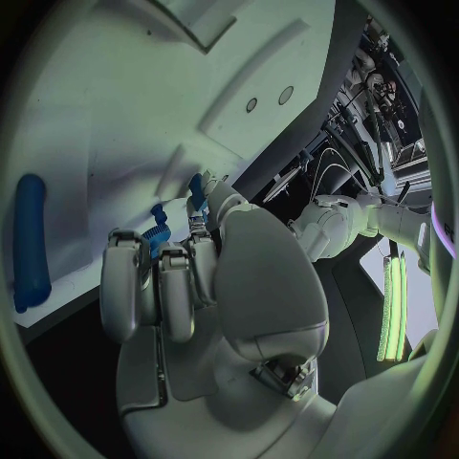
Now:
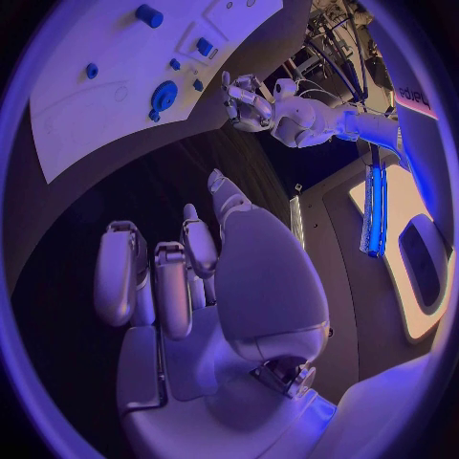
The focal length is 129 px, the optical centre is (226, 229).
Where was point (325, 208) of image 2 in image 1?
[335, 284]
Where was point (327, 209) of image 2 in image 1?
[337, 285]
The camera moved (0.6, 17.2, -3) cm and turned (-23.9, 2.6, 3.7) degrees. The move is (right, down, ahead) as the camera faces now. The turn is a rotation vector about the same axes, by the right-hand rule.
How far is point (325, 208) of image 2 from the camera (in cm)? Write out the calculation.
Same point in image 1: (335, 284)
Lens distortion: too large to triangulate
Depth ≈ 177.8 cm
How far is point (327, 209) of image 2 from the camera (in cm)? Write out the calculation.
Same point in image 1: (337, 285)
Lens distortion: too large to triangulate
Depth ≈ 174.3 cm
